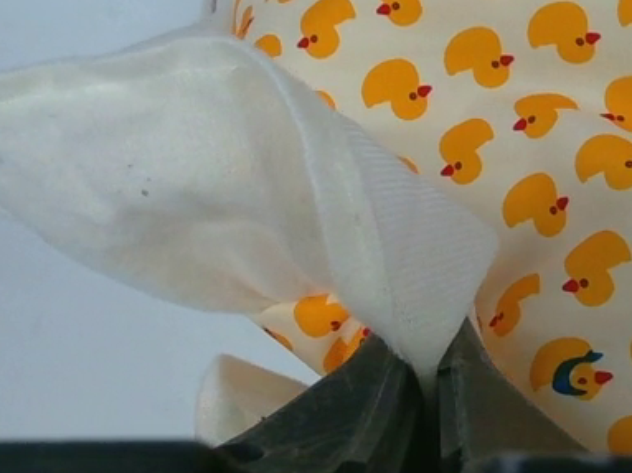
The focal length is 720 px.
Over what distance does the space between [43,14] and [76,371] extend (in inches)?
7.99

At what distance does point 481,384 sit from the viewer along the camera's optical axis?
0.311 feet

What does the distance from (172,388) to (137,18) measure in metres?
0.20

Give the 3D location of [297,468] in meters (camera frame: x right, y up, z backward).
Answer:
(-0.001, -0.022, -0.068)

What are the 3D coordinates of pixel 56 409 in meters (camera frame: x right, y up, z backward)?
(-0.144, -0.099, -0.441)

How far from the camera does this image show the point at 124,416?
427 mm

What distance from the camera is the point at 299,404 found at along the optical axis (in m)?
0.09

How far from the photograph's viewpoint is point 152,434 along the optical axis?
42.2 cm

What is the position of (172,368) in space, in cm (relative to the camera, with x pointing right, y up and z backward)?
(-7.7, -7.3, -41.7)

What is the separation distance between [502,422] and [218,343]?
33.5cm

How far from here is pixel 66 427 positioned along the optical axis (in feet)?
1.44

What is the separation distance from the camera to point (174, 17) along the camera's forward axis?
1.350 feet

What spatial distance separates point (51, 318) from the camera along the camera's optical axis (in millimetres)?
440

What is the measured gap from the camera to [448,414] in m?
0.09

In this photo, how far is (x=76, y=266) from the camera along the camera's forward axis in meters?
0.43

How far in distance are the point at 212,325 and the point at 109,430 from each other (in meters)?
0.09
